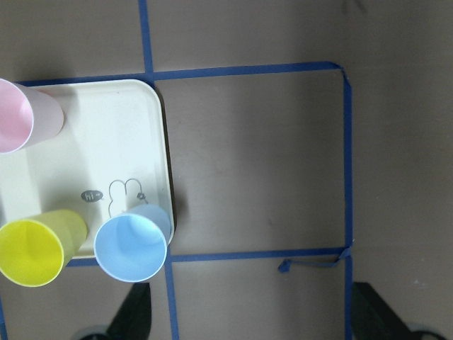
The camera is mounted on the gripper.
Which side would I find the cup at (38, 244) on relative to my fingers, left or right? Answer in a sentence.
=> Relative to the gripper, the cup at (38, 244) is on the left.
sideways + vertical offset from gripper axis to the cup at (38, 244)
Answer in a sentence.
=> Aligning the claw with the cup at (38, 244) in gripper coordinates takes 0.245 m left and 0.059 m down.
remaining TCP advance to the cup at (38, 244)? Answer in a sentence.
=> Along where the gripper points, the separation between its tips and the cup at (38, 244) is 0.232 m.
